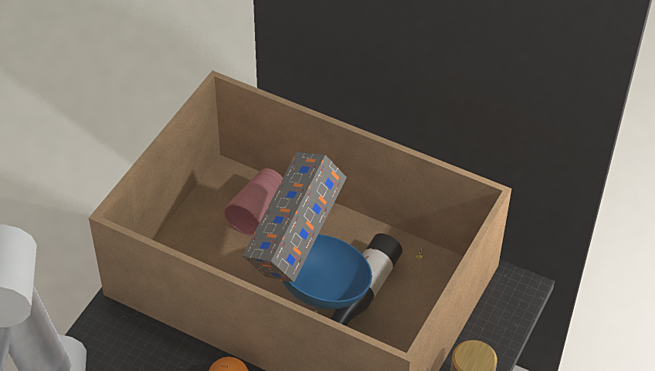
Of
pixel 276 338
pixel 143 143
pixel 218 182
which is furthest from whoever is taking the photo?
pixel 143 143

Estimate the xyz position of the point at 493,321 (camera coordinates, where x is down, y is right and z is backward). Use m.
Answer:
(0.243, 0.296, -2.422)

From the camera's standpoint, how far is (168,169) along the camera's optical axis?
2.48m

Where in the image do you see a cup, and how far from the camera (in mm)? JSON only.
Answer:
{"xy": [252, 202], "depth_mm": 2494}

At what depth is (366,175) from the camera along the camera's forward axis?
2.49 metres

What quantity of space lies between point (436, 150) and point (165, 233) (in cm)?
56.8

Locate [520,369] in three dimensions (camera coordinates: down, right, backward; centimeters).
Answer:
(41.7, 43.8, -309.1)

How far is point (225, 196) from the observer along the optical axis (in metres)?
2.60

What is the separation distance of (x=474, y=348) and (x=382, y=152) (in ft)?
1.30

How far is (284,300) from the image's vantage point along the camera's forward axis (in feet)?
7.15

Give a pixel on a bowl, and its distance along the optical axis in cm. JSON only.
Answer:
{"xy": [331, 275], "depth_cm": 241.0}

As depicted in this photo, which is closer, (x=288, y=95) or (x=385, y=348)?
(x=385, y=348)

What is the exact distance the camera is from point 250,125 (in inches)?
100.60

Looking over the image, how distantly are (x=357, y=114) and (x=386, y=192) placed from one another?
300mm

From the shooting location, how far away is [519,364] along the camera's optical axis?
308.9 centimetres

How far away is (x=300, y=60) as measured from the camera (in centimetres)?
271.2

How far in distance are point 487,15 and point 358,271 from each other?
0.51 metres

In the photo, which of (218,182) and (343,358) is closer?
(343,358)

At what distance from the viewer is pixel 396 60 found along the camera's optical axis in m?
2.58
